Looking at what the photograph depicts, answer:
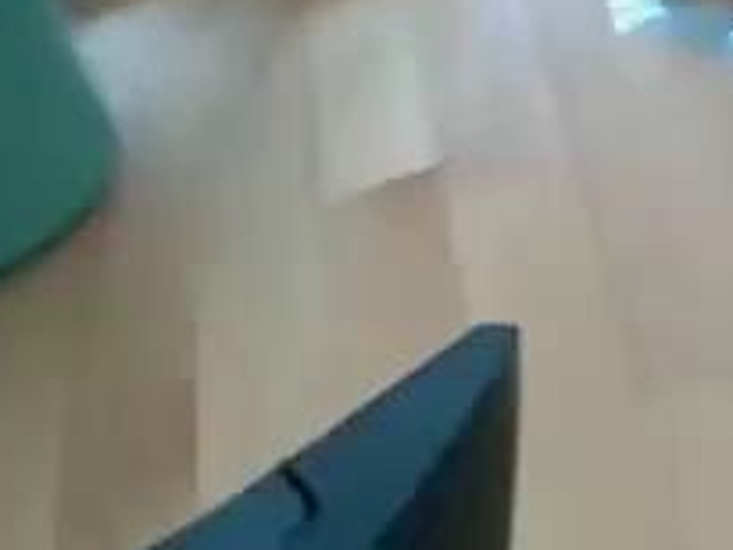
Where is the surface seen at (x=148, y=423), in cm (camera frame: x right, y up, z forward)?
(-6.8, -4.8, 40.5)

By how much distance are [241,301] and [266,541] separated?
35.2 centimetres

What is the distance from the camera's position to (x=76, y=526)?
15.42 inches

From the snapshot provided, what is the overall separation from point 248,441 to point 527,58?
0.17 metres

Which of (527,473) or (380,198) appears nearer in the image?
(527,473)

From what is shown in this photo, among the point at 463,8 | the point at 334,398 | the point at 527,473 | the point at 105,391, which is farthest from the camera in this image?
the point at 463,8

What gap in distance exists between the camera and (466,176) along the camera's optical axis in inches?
16.35

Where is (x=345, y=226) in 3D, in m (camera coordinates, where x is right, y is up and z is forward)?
(-0.006, 0.018, 0.422)

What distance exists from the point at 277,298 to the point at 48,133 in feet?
0.34

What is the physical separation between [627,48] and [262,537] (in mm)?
381

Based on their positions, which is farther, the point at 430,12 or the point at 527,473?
the point at 430,12

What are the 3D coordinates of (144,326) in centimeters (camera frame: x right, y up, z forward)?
(-7.4, -1.7, 42.9)

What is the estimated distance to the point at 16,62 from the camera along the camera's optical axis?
16.31 inches

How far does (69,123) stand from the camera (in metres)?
0.45

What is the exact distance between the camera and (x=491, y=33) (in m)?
0.45

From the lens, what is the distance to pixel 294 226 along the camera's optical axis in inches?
16.95

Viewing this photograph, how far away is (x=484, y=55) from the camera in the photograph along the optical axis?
446mm

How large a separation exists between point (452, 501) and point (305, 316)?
32.6cm

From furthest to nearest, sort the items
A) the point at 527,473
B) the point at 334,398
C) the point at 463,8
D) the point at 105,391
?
the point at 463,8 → the point at 105,391 → the point at 334,398 → the point at 527,473

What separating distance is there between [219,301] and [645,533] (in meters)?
0.17

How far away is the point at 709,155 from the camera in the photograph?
1.252ft

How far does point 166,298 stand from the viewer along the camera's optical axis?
43.3 centimetres

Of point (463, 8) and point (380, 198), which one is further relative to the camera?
point (463, 8)
